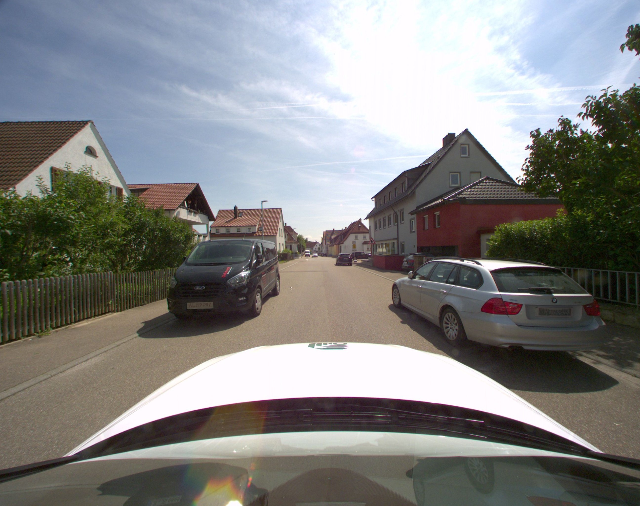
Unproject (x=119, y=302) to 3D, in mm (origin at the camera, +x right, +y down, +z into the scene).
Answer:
(-5520, 1352, 6462)

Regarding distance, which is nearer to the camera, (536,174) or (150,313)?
(150,313)

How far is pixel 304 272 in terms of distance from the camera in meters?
18.8

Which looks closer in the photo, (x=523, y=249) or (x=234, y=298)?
(x=234, y=298)

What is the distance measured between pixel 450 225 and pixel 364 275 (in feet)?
21.6

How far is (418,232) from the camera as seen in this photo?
20815 millimetres

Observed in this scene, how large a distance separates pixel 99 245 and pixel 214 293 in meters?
4.45

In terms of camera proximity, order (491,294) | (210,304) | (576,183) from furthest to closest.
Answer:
(576,183)
(210,304)
(491,294)

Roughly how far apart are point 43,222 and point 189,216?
79.6 ft

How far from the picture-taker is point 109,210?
7.62 metres

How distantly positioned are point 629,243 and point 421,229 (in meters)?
15.6

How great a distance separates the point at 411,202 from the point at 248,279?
1976 centimetres

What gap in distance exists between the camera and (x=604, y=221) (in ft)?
16.7

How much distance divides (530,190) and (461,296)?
5365 mm

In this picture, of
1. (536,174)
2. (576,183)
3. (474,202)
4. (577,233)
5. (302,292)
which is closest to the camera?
(577,233)

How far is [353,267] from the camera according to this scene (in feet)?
85.0

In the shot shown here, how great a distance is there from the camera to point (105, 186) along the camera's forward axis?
24.1 ft

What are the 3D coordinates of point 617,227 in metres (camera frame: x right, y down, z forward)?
(5.98, -0.49, 4.89)

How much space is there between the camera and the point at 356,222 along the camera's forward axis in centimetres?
6371

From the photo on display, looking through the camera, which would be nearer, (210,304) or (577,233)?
(210,304)

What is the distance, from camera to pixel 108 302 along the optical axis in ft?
19.9

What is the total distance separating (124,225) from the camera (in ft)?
23.5

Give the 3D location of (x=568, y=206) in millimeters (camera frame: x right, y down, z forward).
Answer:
(6231, -1138, 6116)
